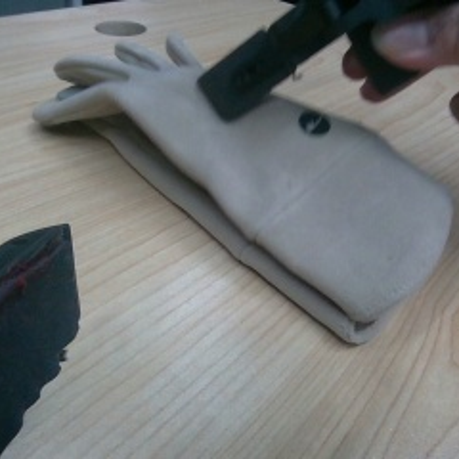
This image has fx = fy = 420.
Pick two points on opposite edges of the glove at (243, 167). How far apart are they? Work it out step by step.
Real size ≈ 7.0 cm
Edge pixels: (203, 226), (290, 102)
Size in the image = √((290 - 203)² + (226 - 102)²) = 151 px
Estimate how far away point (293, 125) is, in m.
0.19
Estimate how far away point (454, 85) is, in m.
0.37
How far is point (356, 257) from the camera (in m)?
0.16
